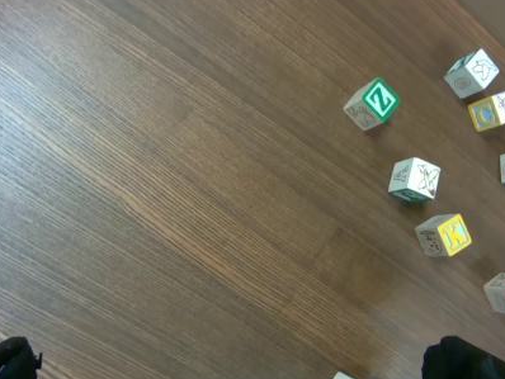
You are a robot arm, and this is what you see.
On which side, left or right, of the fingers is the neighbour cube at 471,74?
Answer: right
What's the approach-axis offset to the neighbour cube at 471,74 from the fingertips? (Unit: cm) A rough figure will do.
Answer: 34
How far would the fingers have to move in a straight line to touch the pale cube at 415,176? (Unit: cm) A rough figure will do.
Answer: 32
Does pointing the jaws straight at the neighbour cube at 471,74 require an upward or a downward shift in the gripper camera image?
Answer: up
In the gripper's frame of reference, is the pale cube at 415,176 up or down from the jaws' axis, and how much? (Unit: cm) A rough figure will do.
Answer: down: 6
